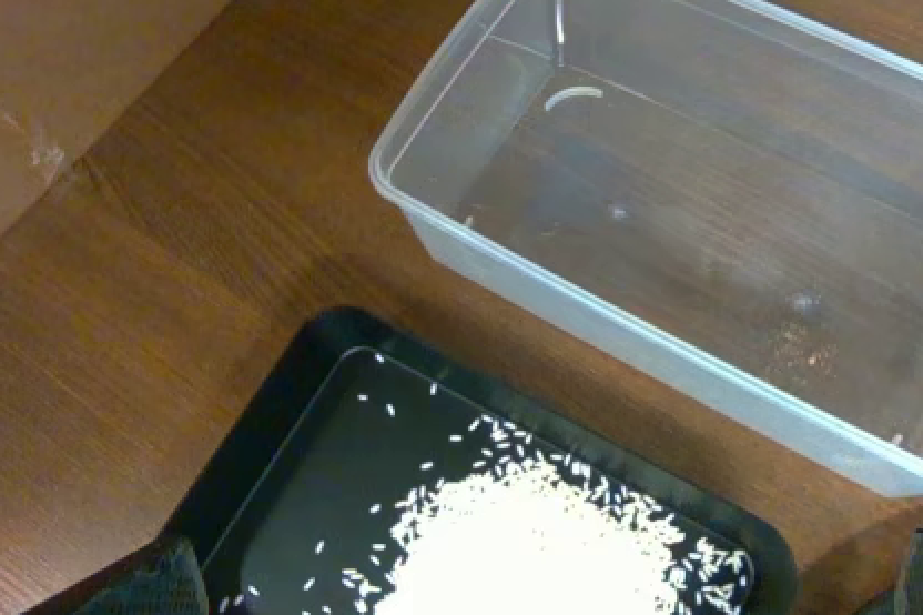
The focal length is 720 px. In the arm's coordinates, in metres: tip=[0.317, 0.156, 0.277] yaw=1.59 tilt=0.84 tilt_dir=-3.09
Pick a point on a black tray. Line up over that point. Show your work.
Black tray: at (320, 458)
Where the gripper would land: (570, 598)
Gap right in the picture ≈ -0.135 m
Gap up in the picture ≈ 0.070 m
Picture right, in the arm's axes = (cos(yaw), sin(yaw)) = (cos(1.59), sin(1.59)) = (-0.019, 1.000)
Picture up, in the arm's axes = (-sin(yaw), cos(yaw)) = (-1.000, -0.019)
Move = gap right * picture right + gap up * picture up = -0.135 * (-0.019, 1.000) + 0.070 * (-1.000, -0.019) = (-0.067, -0.136) m
New position = tip + move = (0.317, 0.156) + (-0.067, -0.136) = (0.250, 0.020) m
Distance to move = sqrt((-0.067)^2 + (-0.136)^2) = 0.152 m
Lined up to begin with (within 0.02 m)? 0.152 >= 0.02, so no
